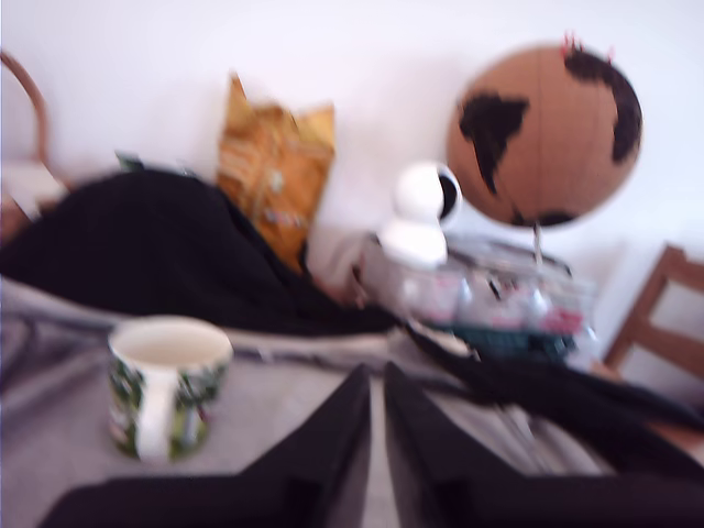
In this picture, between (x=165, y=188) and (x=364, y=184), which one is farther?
(x=364, y=184)

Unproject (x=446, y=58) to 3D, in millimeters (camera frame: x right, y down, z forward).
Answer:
(123, -278, 681)

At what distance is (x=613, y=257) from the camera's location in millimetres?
788

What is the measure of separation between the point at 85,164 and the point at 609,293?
31.61 inches

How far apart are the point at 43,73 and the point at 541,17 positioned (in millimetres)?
623

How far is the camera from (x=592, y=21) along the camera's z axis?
647 mm

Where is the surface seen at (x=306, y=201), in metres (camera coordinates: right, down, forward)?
(-0.065, -0.081, 0.659)

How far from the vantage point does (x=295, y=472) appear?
0.266ft

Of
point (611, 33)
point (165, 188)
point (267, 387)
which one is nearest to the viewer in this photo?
point (267, 387)

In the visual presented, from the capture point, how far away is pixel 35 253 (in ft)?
1.460

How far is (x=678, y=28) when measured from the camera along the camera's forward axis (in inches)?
25.87

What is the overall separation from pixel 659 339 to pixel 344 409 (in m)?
0.759

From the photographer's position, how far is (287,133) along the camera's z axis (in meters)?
0.610

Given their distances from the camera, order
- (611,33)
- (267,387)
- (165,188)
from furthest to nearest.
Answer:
(611,33) > (165,188) > (267,387)

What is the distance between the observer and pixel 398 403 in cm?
10.7

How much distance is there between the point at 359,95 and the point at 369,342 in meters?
0.379

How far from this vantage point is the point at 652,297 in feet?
2.404

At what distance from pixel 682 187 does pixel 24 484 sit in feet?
2.823

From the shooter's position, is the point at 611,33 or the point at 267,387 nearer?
the point at 267,387

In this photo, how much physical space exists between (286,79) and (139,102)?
0.186 metres

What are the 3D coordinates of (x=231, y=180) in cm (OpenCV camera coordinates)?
(-15.4, -10.1, 61.9)

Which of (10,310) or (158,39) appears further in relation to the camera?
(158,39)

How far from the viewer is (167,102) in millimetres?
633
